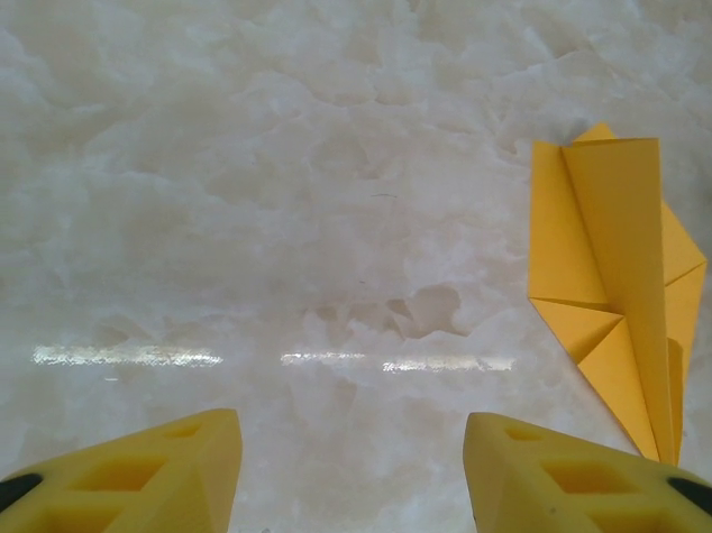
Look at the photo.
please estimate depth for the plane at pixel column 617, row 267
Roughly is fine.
Approximately 24 cm.
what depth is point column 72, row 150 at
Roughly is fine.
Approximately 20 cm.
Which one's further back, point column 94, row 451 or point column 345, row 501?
Point column 345, row 501.
